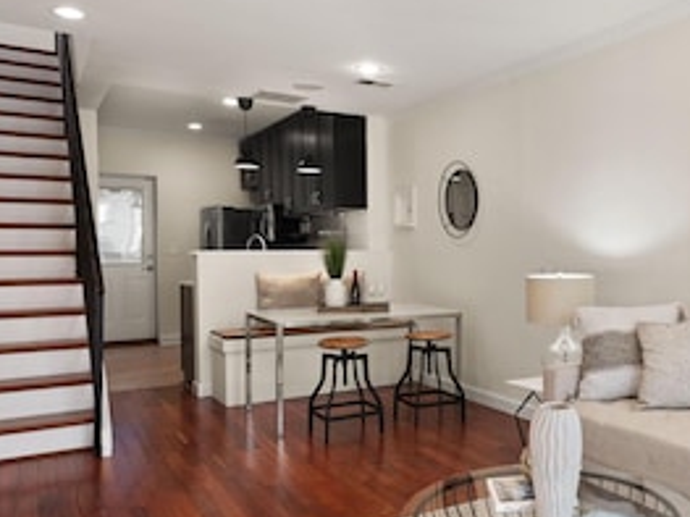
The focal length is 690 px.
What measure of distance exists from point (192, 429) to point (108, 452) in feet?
2.01

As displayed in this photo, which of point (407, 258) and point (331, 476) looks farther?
point (407, 258)

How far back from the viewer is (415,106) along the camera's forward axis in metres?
6.19

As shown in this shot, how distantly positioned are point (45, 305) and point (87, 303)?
877 mm

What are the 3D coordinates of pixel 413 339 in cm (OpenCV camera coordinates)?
(54, 60, 507)

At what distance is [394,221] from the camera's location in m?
6.62

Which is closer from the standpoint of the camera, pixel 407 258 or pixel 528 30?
pixel 528 30

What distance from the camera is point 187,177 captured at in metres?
9.40

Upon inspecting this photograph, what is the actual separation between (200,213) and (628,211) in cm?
644

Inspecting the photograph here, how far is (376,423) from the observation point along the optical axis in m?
4.87

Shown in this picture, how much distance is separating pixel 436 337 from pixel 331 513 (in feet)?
6.31

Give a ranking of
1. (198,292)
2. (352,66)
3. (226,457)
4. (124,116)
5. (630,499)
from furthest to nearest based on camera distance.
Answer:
(124,116), (198,292), (352,66), (226,457), (630,499)

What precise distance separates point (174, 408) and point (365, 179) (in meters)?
2.57

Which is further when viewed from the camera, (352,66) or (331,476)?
(352,66)

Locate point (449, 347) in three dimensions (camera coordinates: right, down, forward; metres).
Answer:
(0.89, 0.73, 5.60)

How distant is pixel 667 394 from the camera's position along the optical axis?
2.74 meters

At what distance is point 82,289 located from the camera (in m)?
5.41

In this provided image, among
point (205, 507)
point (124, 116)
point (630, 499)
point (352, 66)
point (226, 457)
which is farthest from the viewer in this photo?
point (124, 116)

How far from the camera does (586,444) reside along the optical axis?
2.82 m

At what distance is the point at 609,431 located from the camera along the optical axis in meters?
2.69

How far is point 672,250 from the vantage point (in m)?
3.47

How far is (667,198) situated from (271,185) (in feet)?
16.8

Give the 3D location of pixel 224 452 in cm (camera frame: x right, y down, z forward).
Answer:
(-64, 115, 438)
